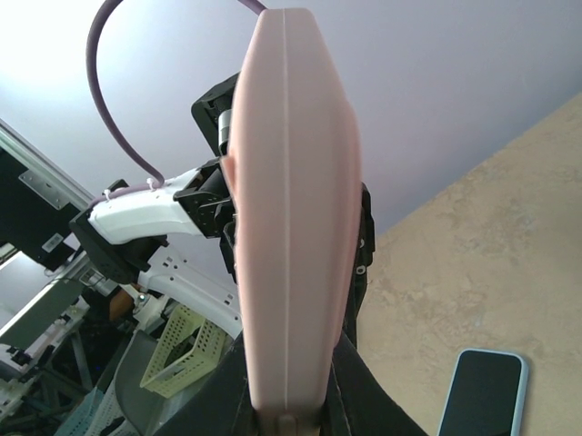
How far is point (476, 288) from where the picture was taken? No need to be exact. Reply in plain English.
About 503 mm from the camera.

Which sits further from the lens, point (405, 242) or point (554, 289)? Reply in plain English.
Point (405, 242) is more distant.

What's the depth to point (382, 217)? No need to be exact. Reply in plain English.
The depth is 815 mm.

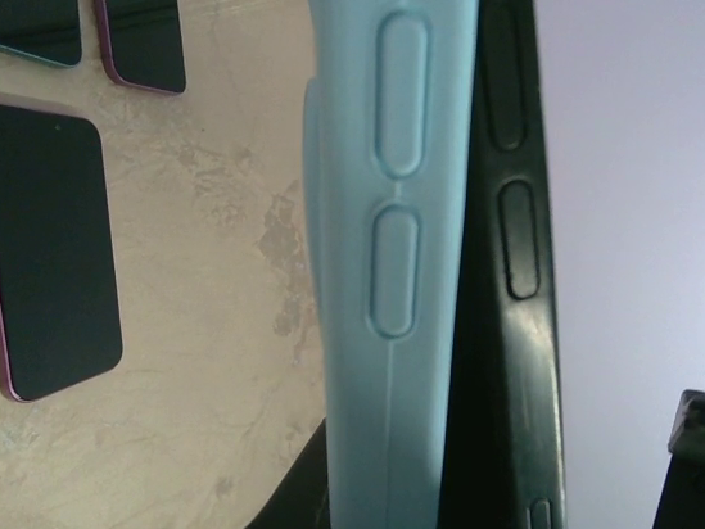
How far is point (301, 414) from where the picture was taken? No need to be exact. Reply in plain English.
About 551 mm from the camera.

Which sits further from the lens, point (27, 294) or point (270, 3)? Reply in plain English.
Point (270, 3) is more distant.

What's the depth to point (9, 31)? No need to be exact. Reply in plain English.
The depth is 250 mm.

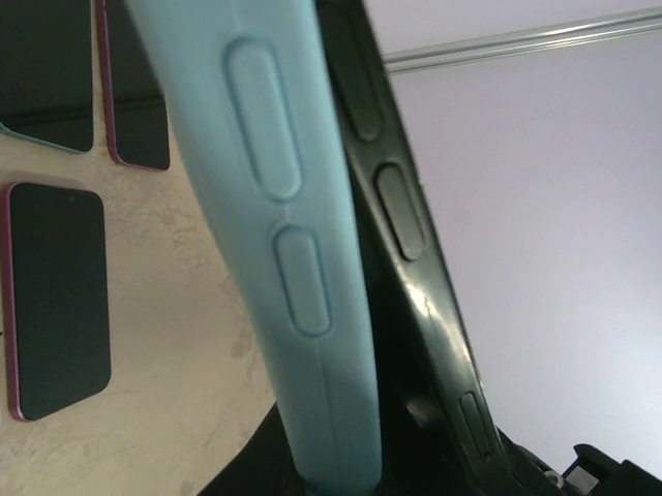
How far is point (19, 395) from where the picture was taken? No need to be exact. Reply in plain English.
About 234 mm from the camera.

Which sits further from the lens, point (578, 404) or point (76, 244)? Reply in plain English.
Point (578, 404) is more distant.

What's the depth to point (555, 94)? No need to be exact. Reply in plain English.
The depth is 701 mm.

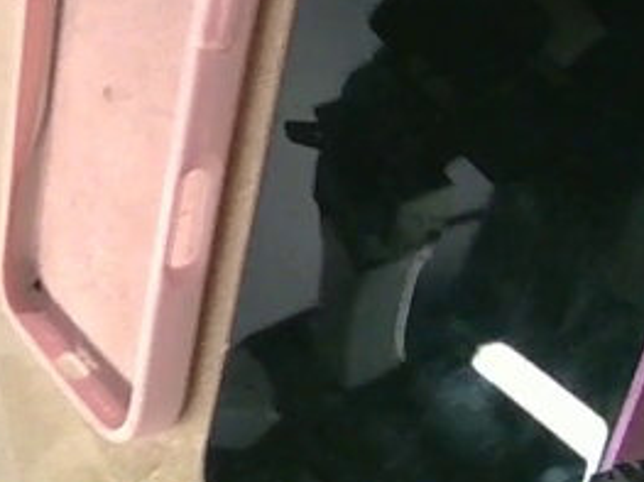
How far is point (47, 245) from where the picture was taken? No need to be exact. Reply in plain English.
About 231 mm from the camera.

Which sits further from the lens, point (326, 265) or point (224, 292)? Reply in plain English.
Point (224, 292) is more distant.

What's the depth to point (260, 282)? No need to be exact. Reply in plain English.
The depth is 164 mm.

